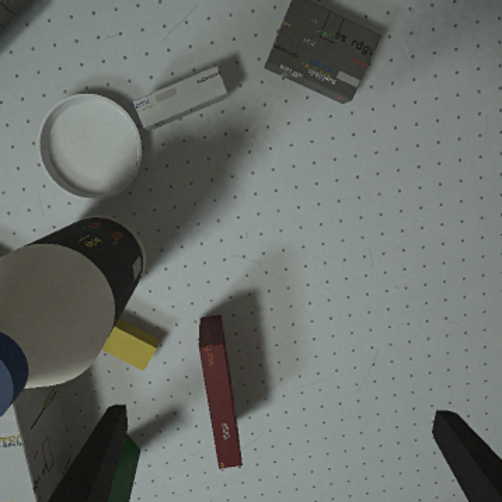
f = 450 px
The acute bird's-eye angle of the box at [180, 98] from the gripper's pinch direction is 22°.
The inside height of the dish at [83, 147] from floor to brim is 10 mm.
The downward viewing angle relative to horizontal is 78°.
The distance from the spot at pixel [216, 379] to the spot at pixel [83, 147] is 184 mm.
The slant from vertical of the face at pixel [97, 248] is 0°.
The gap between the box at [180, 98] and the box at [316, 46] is 31 mm.
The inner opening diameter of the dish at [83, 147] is 67 mm.
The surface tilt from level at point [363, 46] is 0°.
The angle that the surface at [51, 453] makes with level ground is 90°.
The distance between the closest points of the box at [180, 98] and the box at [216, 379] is 142 mm.
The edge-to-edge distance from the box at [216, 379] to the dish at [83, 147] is 110 mm.
